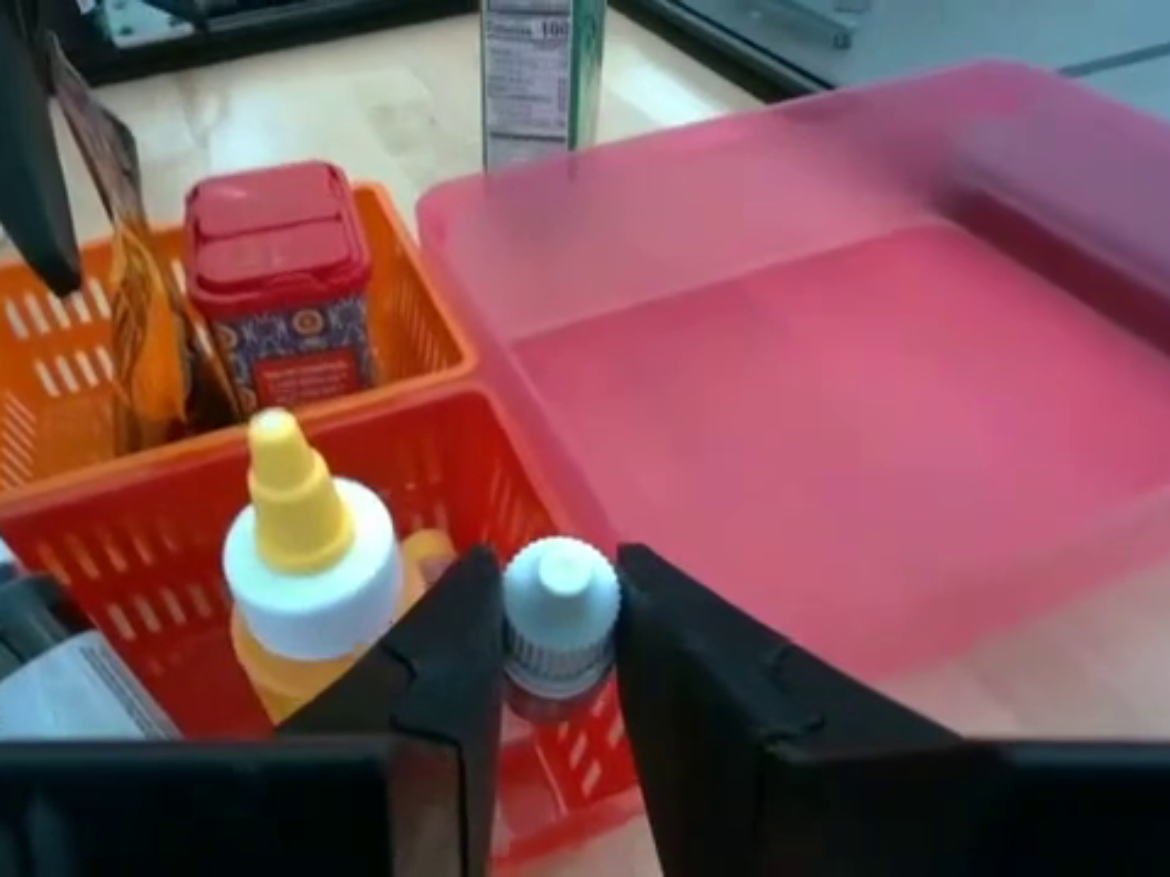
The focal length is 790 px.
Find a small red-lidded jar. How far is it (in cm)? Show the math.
Pixel: (279, 266)
Edges: (190, 303), (369, 269)
Apparent span = sqrt((369 - 190)**2 + (303 - 269)**2) = 182 px
Physical span ~ 4.5 cm
Depth = focal length * physical span / apparent span = 790 * 4.5 / 182 = 19.5 cm
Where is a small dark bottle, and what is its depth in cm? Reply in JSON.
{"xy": [13, 673], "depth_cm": 15.8}
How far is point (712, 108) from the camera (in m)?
0.44
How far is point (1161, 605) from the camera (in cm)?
21.8
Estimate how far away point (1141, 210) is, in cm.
27.4
